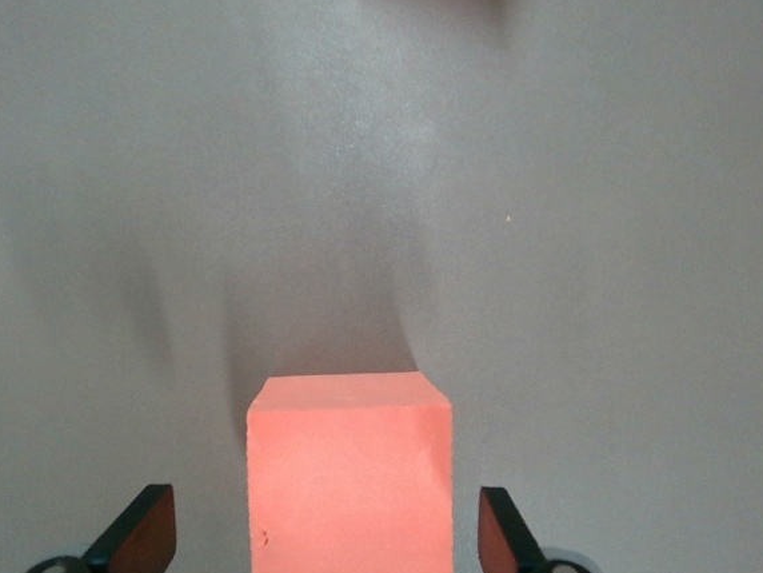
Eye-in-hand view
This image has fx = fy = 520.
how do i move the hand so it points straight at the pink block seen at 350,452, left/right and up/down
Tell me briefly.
Jog 0.008 m to the right and 0.024 m up.
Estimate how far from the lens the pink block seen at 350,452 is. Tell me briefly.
Its depth is about 0.154 m.
